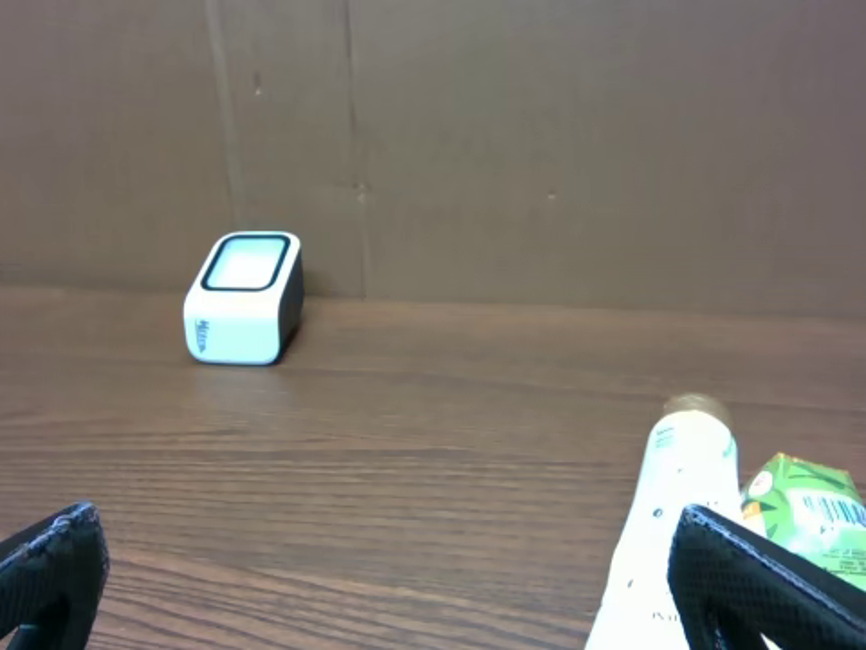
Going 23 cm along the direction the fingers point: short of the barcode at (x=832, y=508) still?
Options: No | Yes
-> No
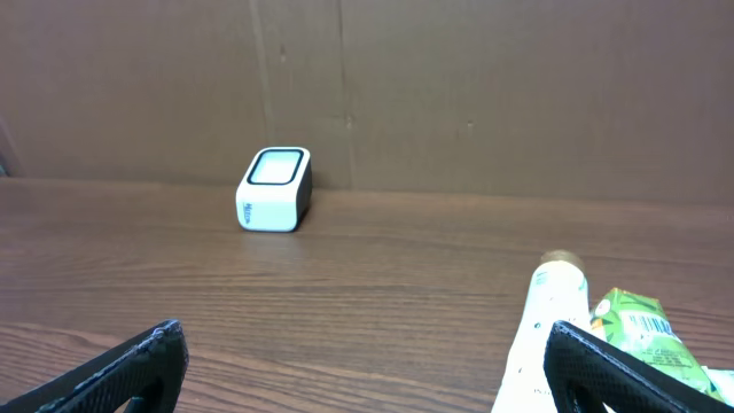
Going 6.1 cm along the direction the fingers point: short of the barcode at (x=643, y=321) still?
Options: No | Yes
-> Yes
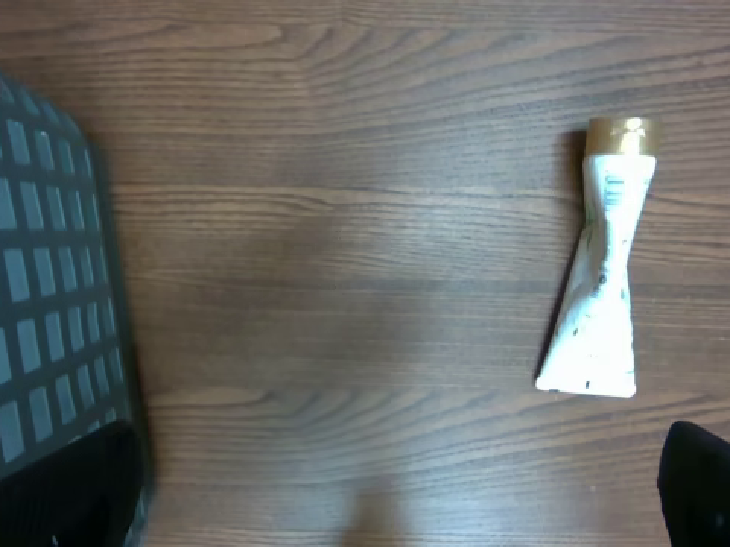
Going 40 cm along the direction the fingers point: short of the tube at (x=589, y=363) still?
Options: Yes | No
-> No
